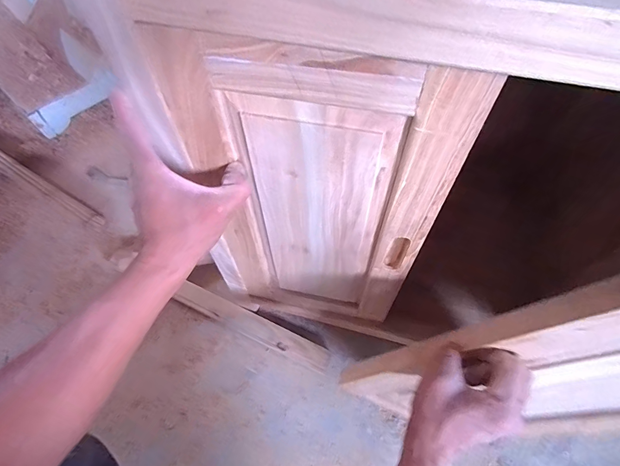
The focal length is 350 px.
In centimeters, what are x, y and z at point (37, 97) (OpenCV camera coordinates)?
(-75.3, -37.3, 97.8)

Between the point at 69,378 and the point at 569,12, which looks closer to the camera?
the point at 569,12

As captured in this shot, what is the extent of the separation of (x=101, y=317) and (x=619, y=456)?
2.626ft

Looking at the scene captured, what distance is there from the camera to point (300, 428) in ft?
2.027

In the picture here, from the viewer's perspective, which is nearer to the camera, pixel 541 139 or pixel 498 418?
pixel 498 418

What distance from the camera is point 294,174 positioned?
0.328m

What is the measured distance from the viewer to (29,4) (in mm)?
1119

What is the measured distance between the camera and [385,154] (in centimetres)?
28.8

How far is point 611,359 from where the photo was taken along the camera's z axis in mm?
317

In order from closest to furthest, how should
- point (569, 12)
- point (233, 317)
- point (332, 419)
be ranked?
point (569, 12) → point (332, 419) → point (233, 317)

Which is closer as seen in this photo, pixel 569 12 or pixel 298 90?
pixel 569 12

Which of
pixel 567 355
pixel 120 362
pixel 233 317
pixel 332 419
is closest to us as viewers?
pixel 120 362

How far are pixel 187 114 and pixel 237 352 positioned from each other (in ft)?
1.677

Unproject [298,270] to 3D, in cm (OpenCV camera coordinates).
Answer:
(-1.7, 5.5, 51.3)

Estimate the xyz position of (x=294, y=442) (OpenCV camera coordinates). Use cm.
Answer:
(-2.7, 35.9, 60.8)

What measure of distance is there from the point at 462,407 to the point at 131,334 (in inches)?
11.72

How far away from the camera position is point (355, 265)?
0.462 metres

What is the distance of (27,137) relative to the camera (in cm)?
101.1

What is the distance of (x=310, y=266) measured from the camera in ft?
1.619

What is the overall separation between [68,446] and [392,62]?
35.4 centimetres

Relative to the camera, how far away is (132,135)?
0.296 m

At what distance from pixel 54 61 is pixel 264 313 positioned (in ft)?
3.232

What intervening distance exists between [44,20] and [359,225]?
1.251 meters
